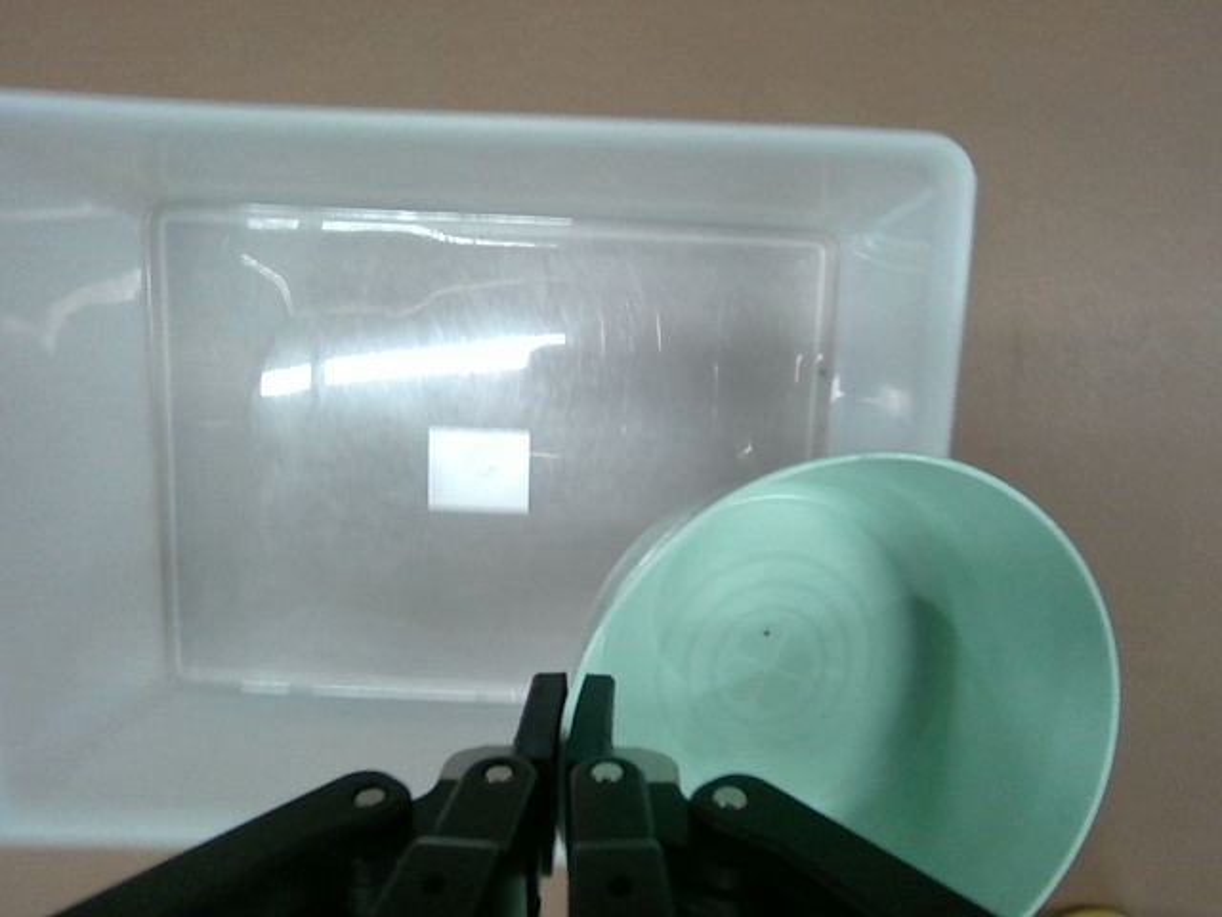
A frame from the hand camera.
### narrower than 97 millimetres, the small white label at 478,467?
Yep.

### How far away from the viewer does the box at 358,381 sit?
326 millimetres.

